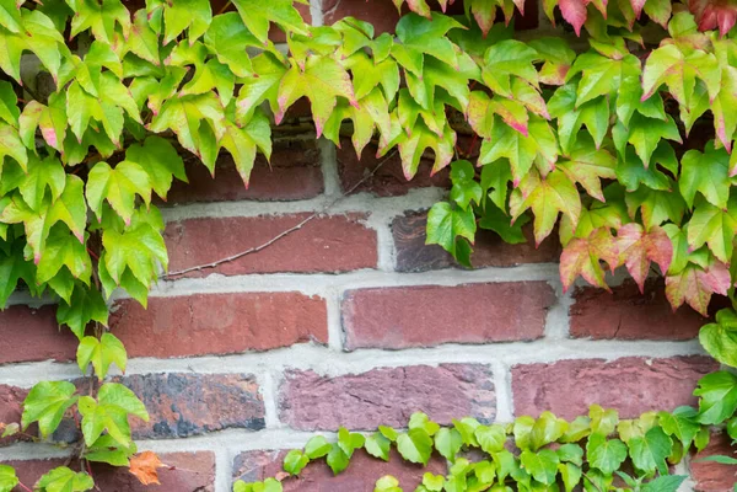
From this photo, how wide is the green leaf at [705, 176]?
Answer: 5.2 centimetres.
Which is bigger, really: the vine stem at [284, 231] or the dark brown brick at [387, 396]?
Answer: The vine stem.
Jaw opening for the vine stem at [284, 231]?
Answer: 0.3 centimetres.
In the real world, how wide is the ivy leaf at [316, 87]?
Answer: 6.8 centimetres.
